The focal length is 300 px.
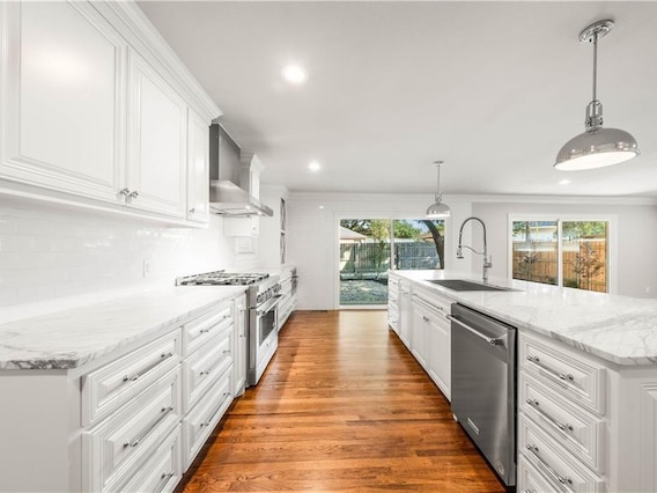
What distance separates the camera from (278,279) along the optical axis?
12.0ft

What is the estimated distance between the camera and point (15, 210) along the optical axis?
54.3 inches

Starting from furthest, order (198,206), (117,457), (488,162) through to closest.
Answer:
(488,162), (198,206), (117,457)

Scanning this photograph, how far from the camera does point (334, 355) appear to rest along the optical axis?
11.3ft

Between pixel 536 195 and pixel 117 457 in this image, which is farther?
pixel 536 195

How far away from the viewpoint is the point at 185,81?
1.96 m

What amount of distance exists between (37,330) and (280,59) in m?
1.74

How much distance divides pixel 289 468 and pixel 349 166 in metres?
3.42

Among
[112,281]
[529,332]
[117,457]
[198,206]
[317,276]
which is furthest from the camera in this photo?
[317,276]

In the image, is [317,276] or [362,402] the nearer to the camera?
[362,402]

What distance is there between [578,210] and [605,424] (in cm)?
738

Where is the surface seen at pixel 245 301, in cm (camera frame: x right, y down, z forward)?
(-69, 47, 258)

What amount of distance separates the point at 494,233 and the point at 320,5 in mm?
6337

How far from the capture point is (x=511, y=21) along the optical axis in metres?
1.40

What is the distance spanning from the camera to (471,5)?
4.34 feet

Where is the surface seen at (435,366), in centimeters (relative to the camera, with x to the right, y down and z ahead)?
(93, 103, 251)

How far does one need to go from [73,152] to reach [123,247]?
922mm

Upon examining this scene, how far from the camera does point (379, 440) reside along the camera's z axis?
1.91 metres

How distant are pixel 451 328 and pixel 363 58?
1827 millimetres

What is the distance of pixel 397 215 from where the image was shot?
20.4 feet

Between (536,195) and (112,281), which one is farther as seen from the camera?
(536,195)

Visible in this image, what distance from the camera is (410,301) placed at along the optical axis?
11.0ft

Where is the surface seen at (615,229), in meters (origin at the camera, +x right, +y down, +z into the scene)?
(6.51, -0.37, 6.38)
